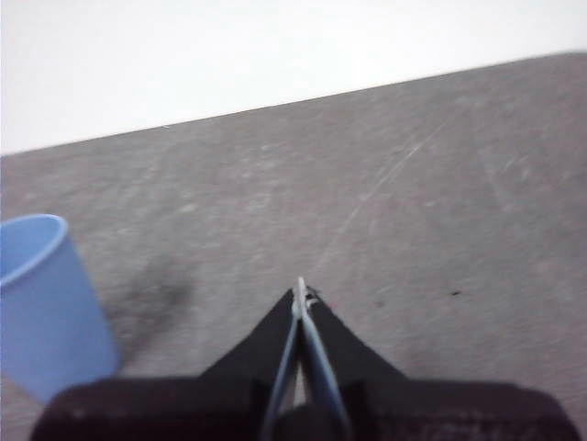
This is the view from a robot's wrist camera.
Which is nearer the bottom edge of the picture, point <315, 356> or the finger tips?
point <315, 356>
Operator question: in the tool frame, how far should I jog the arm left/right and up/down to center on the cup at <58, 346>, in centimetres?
left 14.2 / down 8.5
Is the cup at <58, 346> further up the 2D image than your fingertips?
no
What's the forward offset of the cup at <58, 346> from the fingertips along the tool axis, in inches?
3.3
